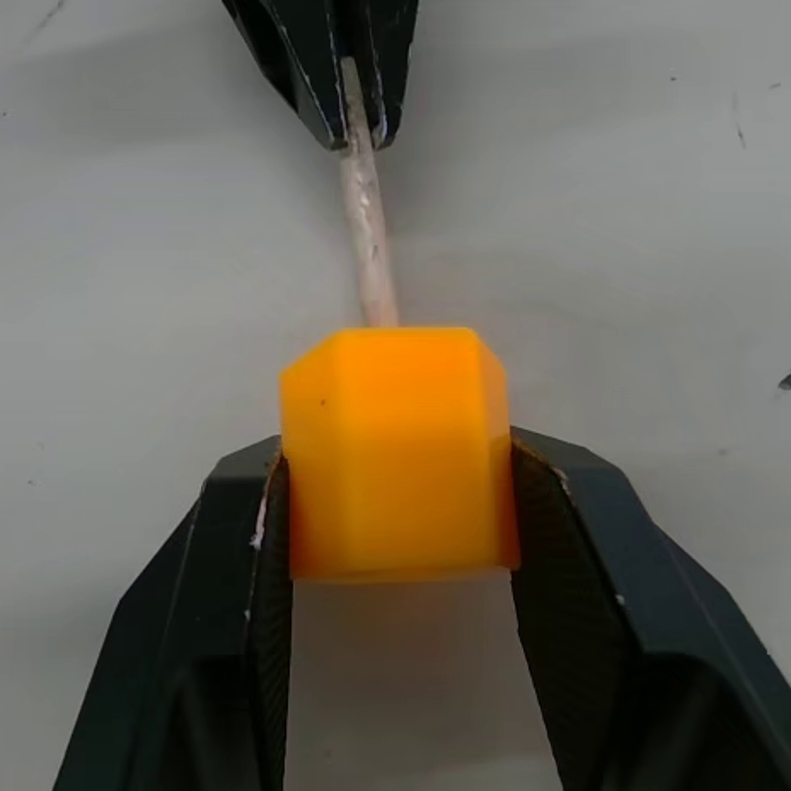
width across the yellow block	2.8 cm
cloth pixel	not in this picture
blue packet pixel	blue packet not visible
